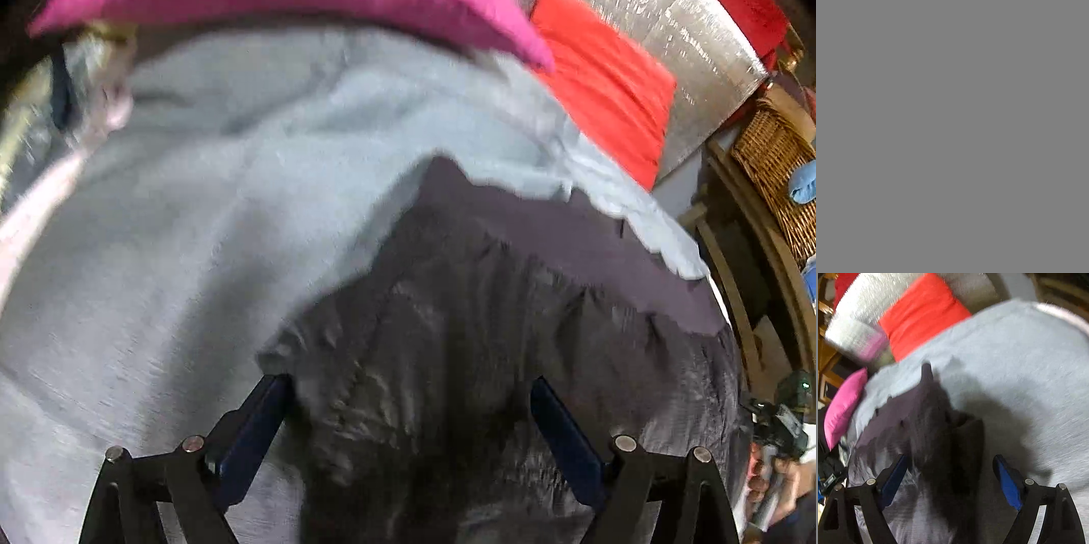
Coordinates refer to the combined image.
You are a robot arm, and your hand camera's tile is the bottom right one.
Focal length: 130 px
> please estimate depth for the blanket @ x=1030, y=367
0.129 m
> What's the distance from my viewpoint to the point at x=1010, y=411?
0.122 m
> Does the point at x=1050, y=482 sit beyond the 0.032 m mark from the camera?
yes
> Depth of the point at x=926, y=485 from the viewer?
0.090 m
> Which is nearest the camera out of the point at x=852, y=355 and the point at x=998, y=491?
the point at x=998, y=491
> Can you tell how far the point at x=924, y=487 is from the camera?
0.090 m
